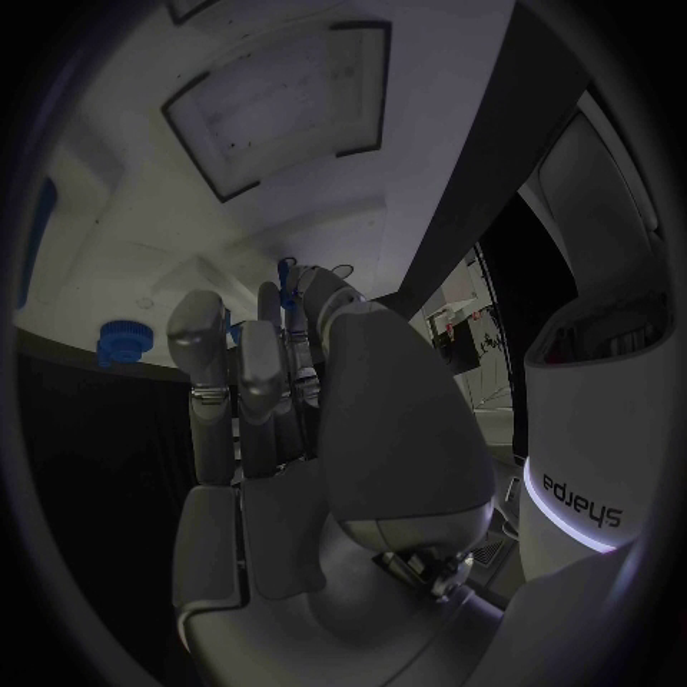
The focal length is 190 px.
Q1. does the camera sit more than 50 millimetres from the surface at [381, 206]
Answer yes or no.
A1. yes

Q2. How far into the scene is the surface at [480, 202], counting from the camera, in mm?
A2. 129

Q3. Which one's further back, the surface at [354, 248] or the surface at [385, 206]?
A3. surface at [354, 248]

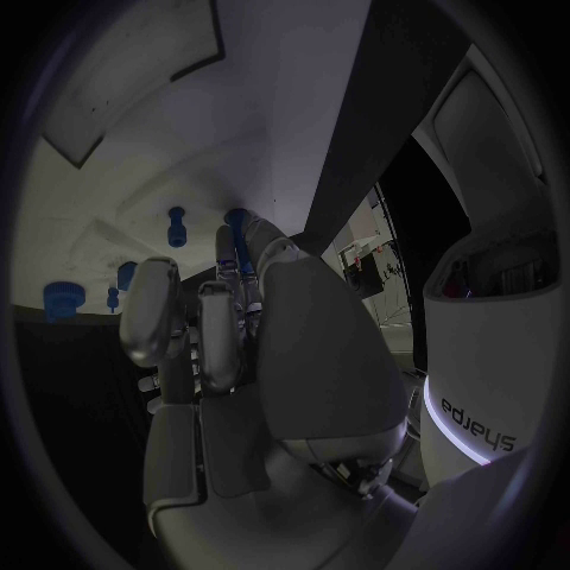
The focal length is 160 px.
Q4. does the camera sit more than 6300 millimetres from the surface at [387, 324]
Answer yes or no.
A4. no

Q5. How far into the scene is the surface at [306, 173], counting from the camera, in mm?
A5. 127

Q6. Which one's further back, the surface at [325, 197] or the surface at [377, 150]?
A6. surface at [325, 197]

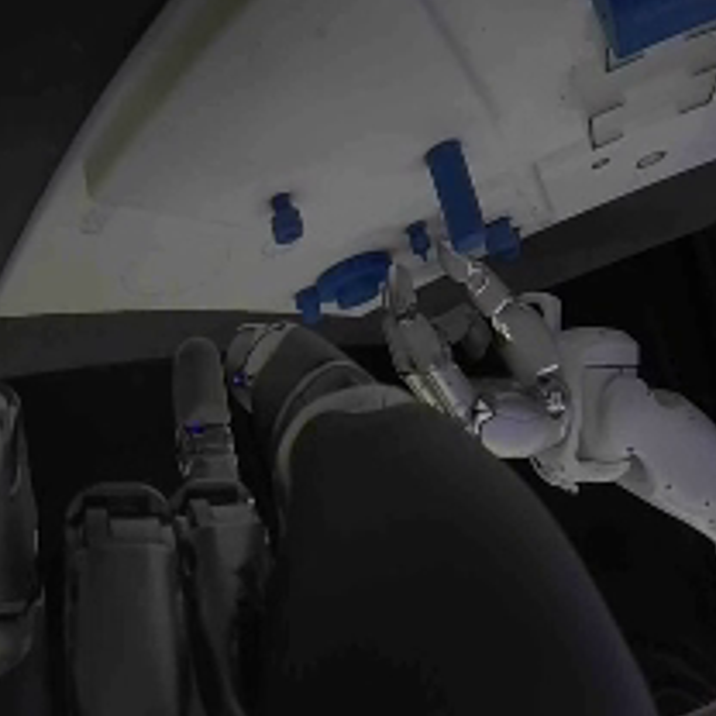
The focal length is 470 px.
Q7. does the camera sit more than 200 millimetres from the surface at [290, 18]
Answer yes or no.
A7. no

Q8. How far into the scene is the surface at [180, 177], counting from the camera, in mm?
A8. 140

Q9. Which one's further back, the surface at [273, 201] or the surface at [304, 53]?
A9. surface at [273, 201]

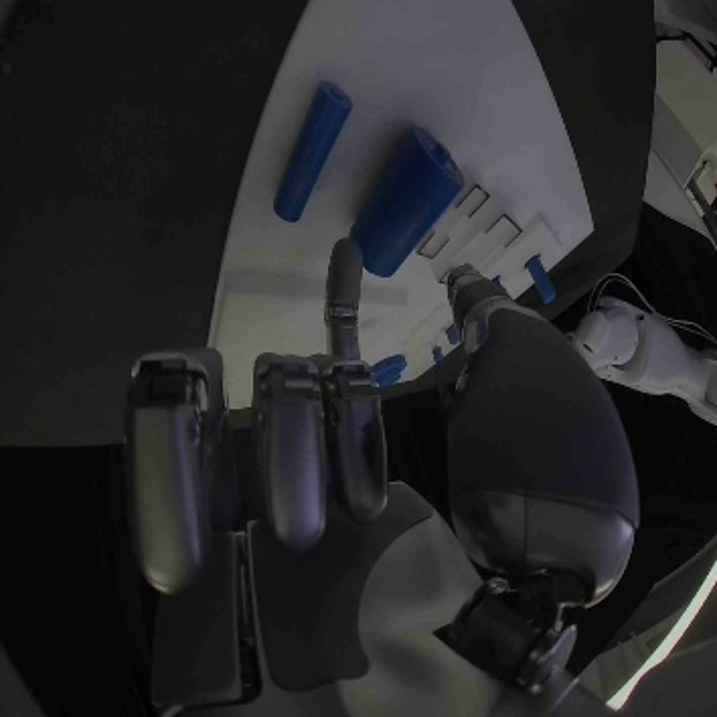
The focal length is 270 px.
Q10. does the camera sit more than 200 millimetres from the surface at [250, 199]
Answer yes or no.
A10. no

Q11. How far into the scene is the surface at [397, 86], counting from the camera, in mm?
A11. 90

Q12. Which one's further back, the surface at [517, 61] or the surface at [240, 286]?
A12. surface at [240, 286]

